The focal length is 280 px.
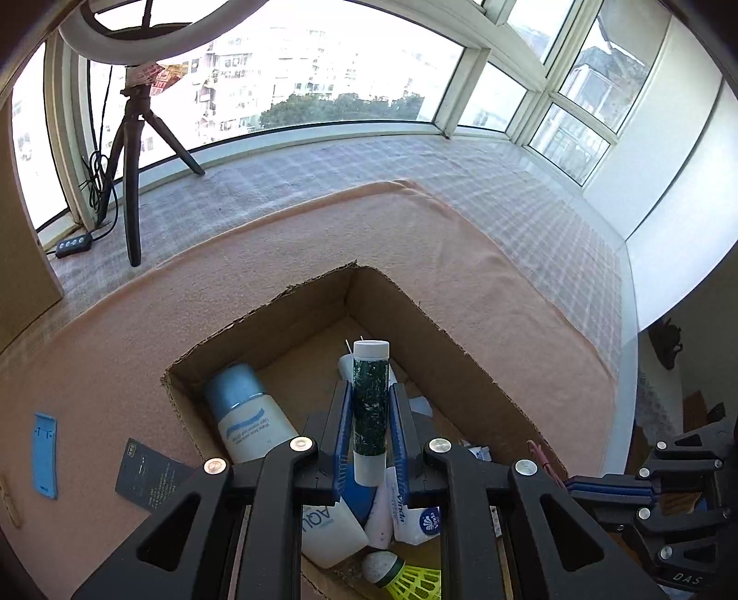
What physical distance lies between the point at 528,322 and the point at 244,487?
1.205 feet

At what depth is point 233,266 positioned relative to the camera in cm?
26.4

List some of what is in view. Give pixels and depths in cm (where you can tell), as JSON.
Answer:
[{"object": "dark card", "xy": [147, 475]}, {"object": "blue plastic phone stand", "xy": [45, 454]}, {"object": "green-patterned tube", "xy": [369, 410], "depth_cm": 11.4}, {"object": "open cardboard box", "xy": [466, 350]}]

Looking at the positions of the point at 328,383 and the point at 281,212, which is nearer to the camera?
the point at 328,383

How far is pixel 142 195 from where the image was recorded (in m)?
0.29

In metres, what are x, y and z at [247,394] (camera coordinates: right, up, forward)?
(-0.079, -0.051, 0.167)

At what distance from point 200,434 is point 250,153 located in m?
0.45

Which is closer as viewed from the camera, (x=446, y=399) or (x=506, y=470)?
(x=506, y=470)

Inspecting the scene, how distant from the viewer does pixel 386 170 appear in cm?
47.2

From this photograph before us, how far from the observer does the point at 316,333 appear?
0.788 ft

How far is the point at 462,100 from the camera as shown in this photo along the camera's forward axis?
2.075ft

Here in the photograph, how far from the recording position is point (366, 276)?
0.22 meters

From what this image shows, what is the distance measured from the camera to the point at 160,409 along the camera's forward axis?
0.558 feet

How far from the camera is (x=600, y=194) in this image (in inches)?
38.13

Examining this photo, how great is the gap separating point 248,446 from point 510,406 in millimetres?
180

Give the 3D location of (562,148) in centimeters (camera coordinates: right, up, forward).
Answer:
(98.6, 85.5, 102.0)

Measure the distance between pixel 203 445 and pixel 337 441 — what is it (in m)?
0.10
